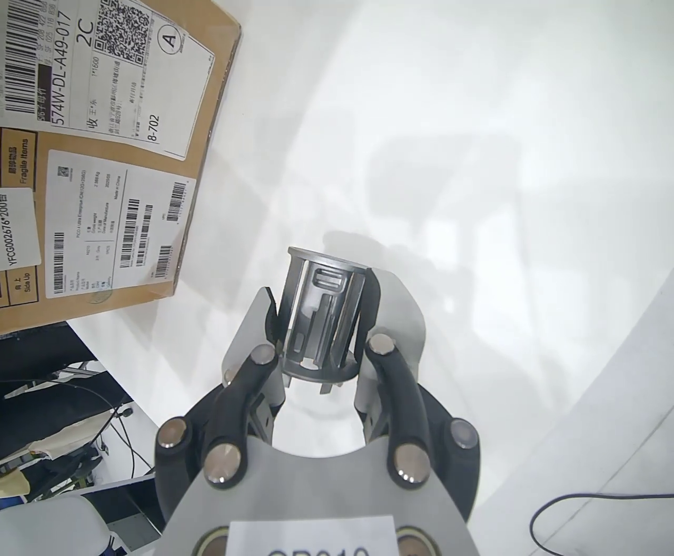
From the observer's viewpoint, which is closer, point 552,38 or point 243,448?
point 243,448

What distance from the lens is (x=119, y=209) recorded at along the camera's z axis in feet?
0.607

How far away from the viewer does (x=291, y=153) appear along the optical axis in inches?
7.04

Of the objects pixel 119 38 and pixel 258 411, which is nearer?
pixel 258 411

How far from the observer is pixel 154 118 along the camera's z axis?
0.170 m

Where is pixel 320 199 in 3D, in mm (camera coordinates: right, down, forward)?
(-5, -56, 175)

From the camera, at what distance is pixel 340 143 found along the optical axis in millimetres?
162

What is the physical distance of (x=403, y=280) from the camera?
0.515ft

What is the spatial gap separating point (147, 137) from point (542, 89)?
239 millimetres

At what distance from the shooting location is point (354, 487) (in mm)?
59

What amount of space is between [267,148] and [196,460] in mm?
189

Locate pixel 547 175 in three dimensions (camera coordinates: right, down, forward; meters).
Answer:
(0.107, -0.052, 0.116)

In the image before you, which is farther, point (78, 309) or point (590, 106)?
point (78, 309)

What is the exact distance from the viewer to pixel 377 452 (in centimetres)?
6.4

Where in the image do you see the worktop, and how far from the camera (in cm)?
[473,157], 12.9 cm

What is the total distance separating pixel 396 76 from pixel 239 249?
0.545 ft

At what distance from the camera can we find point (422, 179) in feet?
0.469

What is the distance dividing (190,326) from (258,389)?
0.222 m
